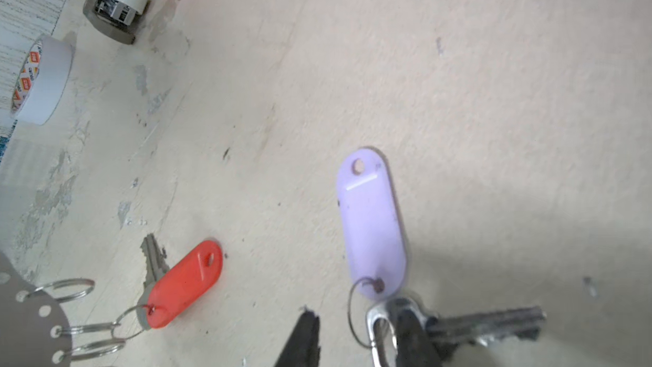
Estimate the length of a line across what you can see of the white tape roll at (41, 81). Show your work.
Real span ~ 8.7 cm
Edges: (27, 121), (55, 39)
Span in the image = sqrt((55 - 27)**2 + (121 - 39)**2) = 87 px
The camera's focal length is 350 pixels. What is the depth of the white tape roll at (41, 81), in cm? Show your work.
Depth = focal length * real span / span in the image = 350 * 8.7 / 87 = 35.0 cm
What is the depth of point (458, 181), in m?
0.112
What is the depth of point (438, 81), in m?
0.124
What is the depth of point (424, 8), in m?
0.135
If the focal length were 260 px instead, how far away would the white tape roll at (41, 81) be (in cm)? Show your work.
Depth = focal length * real span / span in the image = 260 * 8.7 / 87 = 26.0 cm
